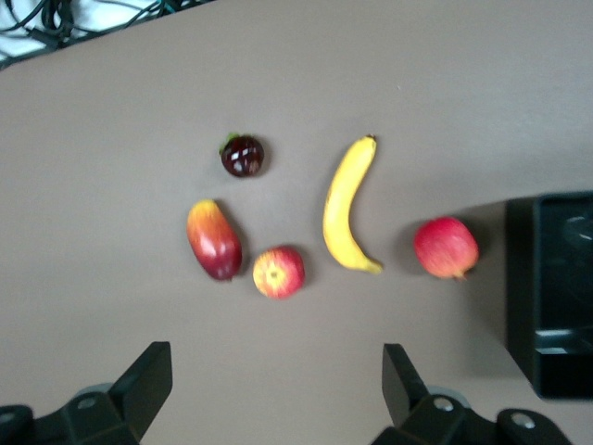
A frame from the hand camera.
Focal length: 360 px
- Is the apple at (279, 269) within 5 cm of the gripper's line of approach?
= yes
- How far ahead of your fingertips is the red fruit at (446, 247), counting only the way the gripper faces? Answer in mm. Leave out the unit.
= 280
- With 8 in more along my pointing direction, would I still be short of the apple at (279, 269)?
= yes
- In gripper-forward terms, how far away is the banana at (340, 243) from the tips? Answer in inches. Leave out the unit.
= 13.0
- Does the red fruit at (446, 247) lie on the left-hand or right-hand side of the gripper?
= right
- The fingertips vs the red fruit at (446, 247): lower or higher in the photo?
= lower
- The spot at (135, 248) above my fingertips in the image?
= yes
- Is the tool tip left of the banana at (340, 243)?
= yes
